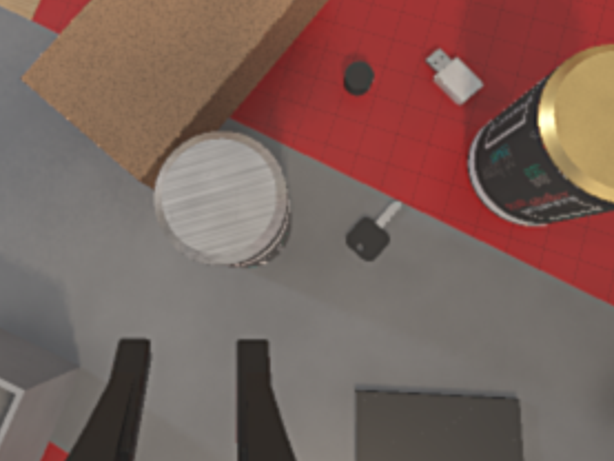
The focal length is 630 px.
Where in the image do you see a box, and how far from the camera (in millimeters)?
[185, 27], 322 millimeters

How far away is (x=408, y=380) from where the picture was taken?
1.221 ft

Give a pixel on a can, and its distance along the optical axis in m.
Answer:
[224, 200], 0.242 m

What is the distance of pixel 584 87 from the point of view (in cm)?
25.9

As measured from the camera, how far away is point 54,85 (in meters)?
0.32

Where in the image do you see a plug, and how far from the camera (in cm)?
(453, 76), 37.2 cm

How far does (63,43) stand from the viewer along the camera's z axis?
32.1 centimetres

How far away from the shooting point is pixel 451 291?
375 millimetres

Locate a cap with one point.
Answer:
[357, 78]

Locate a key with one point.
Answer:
[371,236]
